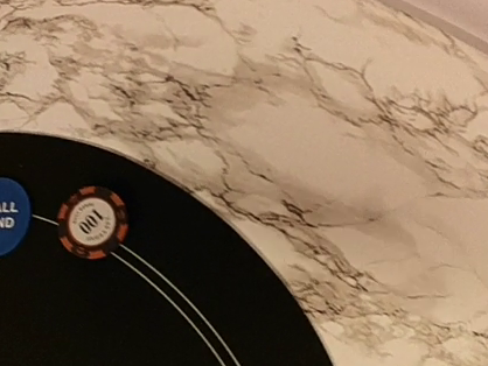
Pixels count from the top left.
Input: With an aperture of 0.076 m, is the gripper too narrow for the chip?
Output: no
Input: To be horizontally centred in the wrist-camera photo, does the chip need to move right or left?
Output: right
